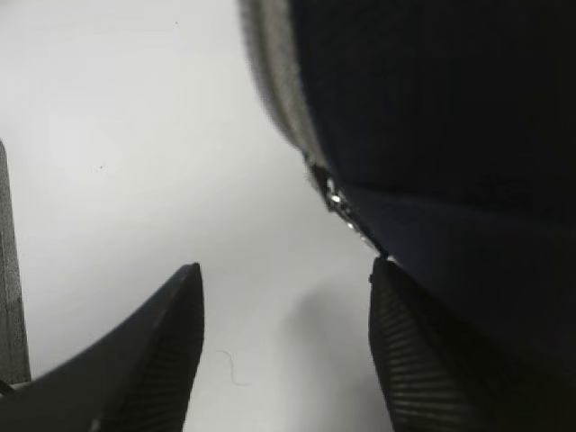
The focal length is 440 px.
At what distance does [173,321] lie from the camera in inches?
3.56

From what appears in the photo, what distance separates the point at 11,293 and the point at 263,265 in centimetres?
13.1

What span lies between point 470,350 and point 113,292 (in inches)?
6.74

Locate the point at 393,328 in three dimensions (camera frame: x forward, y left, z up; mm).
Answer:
(98, -23, -29)

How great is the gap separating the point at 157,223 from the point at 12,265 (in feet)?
0.269

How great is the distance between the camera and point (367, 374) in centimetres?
15.8

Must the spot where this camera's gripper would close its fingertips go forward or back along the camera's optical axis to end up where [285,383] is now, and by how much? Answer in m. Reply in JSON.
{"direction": "forward", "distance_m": 0.043}

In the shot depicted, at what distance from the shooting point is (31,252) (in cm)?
23.0

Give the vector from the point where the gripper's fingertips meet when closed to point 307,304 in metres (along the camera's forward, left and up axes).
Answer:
(0.055, -0.008, -0.016)

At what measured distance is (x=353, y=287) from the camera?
0.174 meters

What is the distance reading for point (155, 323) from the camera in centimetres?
8.6

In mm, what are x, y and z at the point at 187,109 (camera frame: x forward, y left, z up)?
(246, 57, 50)

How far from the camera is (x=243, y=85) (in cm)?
24.2

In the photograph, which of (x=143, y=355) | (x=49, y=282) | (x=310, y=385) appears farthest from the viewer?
(x=49, y=282)

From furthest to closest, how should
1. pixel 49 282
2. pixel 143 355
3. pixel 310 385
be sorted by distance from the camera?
1. pixel 49 282
2. pixel 310 385
3. pixel 143 355

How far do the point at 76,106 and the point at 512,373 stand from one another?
10.95 inches

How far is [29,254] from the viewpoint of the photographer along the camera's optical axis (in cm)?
23.1

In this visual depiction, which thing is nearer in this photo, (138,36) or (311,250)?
(311,250)

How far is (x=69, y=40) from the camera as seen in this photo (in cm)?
31.1

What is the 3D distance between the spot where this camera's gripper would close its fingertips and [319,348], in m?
0.056

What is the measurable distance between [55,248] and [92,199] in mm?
31

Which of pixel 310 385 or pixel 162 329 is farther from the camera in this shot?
pixel 310 385

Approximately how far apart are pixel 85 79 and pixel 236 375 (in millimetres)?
215

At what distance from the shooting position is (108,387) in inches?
2.60

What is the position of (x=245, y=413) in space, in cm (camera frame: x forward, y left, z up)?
(16.4, 1.7, -7.9)

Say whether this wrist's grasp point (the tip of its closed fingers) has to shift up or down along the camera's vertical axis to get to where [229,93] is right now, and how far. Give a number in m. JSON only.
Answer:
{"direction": "up", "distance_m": 0.084}
